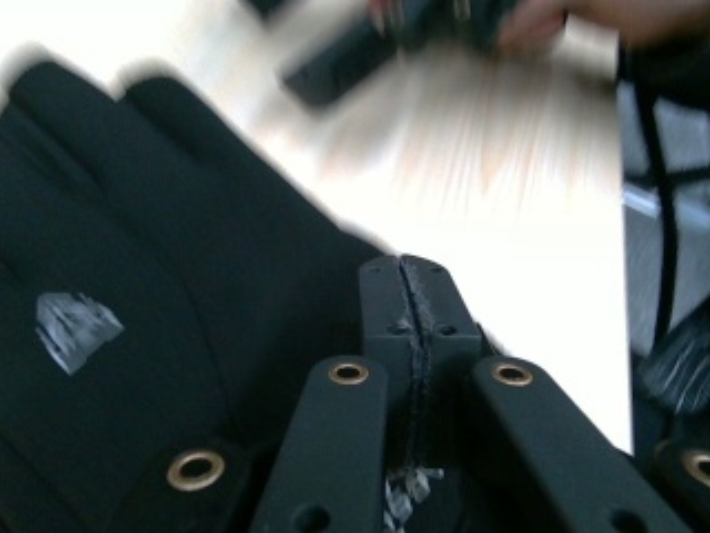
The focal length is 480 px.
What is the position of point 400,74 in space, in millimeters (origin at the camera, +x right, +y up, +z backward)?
(22, 93, -232)

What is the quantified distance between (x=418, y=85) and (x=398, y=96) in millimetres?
16

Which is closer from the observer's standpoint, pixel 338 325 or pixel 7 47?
pixel 338 325

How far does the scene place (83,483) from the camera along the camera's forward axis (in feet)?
0.313

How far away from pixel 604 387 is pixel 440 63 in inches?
6.71

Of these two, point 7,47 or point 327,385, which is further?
point 7,47

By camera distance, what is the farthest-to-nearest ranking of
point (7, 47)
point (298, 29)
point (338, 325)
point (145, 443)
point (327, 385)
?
point (298, 29) → point (7, 47) → point (338, 325) → point (145, 443) → point (327, 385)

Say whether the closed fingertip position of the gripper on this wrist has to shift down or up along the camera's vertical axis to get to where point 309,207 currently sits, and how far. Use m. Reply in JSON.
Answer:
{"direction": "up", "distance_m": 0.029}

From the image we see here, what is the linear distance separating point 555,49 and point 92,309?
0.279 meters

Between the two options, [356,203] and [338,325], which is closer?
[338,325]

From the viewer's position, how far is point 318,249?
0.170 meters

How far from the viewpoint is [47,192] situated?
155 mm

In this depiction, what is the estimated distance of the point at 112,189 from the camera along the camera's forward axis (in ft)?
0.535

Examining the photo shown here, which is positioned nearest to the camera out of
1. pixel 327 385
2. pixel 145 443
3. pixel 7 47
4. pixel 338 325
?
pixel 327 385

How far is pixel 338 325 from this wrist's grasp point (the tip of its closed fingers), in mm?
47

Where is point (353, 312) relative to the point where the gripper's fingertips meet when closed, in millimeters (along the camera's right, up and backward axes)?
(-11, -8, -48)

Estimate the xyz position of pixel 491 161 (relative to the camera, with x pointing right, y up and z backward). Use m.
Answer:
(0.061, 0.047, -0.216)

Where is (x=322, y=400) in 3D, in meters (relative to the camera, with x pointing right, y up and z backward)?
(-0.004, -0.018, -0.066)

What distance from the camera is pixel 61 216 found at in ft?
0.490

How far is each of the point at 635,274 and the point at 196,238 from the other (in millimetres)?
1132

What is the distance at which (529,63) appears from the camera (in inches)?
10.49

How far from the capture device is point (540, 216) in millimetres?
206

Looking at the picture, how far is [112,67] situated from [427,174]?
0.132 meters

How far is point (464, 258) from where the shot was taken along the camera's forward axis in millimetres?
183

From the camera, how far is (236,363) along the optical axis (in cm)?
13.5

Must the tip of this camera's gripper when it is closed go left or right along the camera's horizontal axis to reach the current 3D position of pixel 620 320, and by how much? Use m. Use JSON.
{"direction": "right", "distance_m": 0.094}

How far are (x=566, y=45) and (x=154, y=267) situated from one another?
0.269 meters
